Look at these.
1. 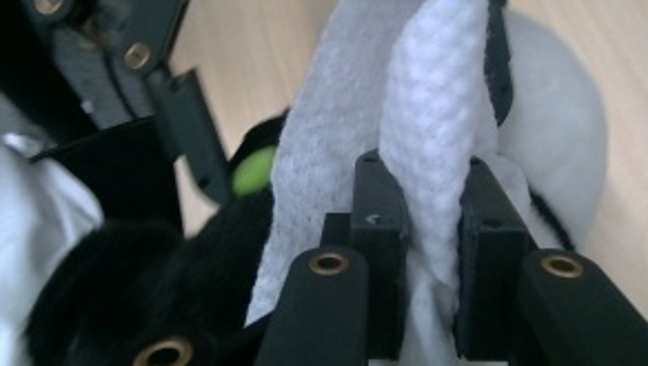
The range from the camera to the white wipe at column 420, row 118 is 83 mm.
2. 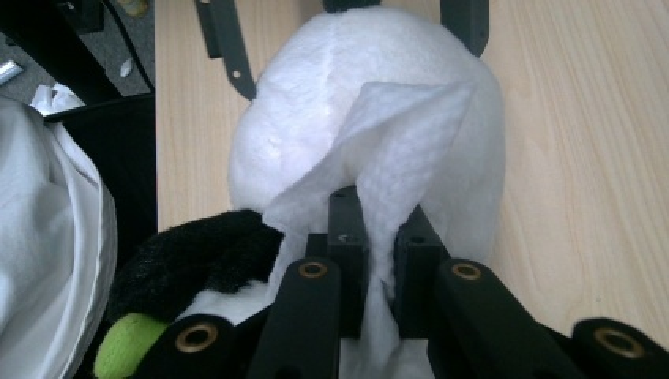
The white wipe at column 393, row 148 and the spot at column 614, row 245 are 200 mm apart.
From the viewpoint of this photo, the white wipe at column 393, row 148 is 83 mm away.
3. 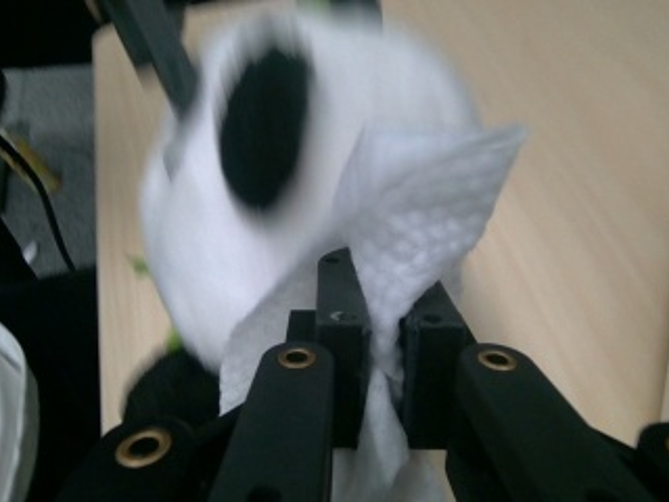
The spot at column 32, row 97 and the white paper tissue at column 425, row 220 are 1726 mm apart.
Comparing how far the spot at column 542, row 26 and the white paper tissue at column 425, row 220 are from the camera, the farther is the spot at column 542, row 26.
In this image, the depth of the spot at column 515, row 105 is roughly 403 mm.
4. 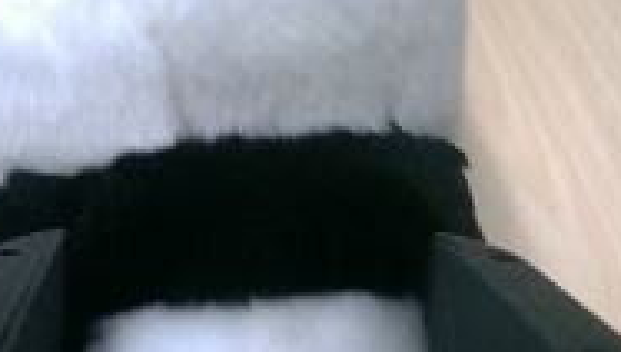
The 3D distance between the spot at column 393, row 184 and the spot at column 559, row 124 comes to 153 mm.
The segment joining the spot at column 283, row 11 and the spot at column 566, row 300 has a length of 81 mm.
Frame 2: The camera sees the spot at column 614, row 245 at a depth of 204 mm.
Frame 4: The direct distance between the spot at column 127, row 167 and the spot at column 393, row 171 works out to 50 mm.
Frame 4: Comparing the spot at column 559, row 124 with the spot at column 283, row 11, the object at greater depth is the spot at column 559, row 124.
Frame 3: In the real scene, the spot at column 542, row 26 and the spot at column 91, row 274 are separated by 536 mm, point to point.
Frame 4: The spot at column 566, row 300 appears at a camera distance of 87 mm.
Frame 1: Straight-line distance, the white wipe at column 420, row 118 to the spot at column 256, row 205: 58 mm.
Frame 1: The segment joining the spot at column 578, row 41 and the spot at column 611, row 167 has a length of 89 mm.
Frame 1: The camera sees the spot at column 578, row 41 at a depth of 290 mm.
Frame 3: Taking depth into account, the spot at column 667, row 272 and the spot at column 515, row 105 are 182 mm apart.
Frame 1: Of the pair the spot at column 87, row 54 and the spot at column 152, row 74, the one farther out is the spot at column 87, row 54.
